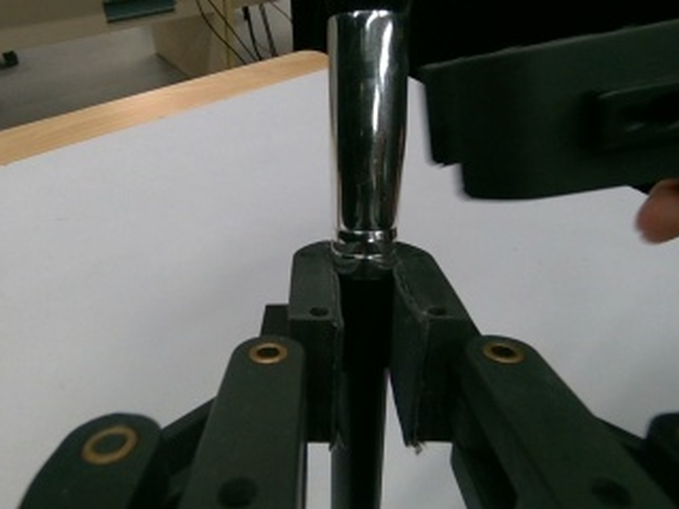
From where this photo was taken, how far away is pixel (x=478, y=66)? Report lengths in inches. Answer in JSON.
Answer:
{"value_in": 3.0}
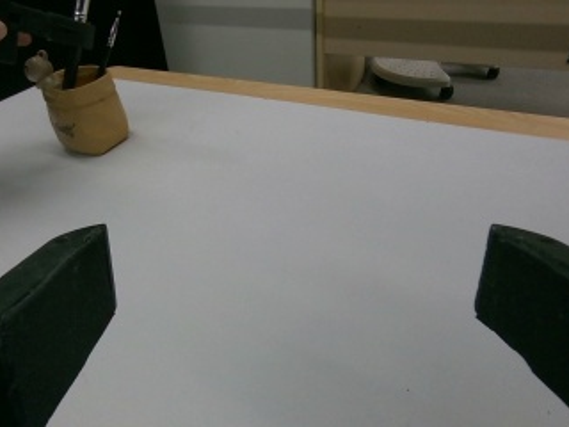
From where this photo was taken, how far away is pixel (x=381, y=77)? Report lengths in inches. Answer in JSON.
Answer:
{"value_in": 74.9}
